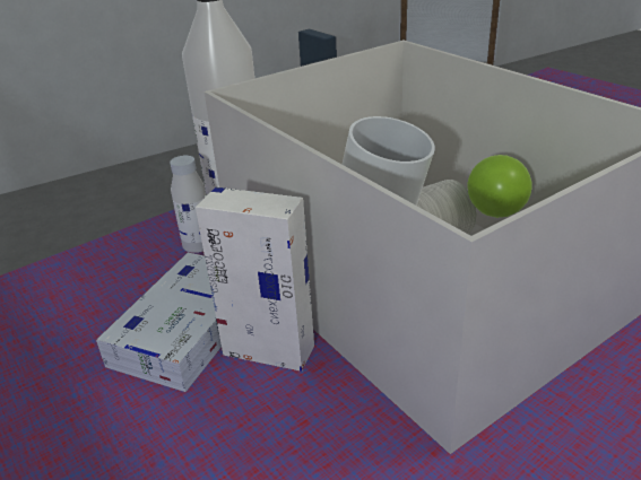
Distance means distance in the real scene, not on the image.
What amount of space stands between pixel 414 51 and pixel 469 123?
0.127 meters

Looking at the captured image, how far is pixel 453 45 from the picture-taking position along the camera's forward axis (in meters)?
2.608

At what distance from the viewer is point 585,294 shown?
54.7 cm

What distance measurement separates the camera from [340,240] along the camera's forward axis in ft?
1.793

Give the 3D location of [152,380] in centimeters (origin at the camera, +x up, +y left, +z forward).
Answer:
(-14.1, 16.9, 61.1)

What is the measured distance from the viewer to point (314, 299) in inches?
25.08

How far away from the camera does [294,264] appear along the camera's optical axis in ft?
1.799

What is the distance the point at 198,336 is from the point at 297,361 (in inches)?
4.05

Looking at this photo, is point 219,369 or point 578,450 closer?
point 578,450

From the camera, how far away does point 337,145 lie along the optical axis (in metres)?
0.824

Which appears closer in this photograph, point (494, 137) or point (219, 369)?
point (219, 369)

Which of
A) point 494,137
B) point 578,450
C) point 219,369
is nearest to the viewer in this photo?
point 578,450

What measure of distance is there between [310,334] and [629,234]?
1.048 feet

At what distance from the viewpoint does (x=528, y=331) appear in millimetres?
511

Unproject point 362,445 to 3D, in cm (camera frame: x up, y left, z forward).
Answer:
(-18.2, -3.7, 53.5)

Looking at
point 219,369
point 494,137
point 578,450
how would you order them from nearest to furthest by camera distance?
point 578,450 < point 219,369 < point 494,137

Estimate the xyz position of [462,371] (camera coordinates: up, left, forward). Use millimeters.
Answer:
(-103, -111, 472)

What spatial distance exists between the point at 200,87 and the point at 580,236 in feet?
1.595

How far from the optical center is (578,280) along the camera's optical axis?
52.7cm

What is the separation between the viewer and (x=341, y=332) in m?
0.612

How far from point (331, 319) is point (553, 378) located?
225 millimetres

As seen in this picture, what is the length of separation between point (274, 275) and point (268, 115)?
26.1 cm
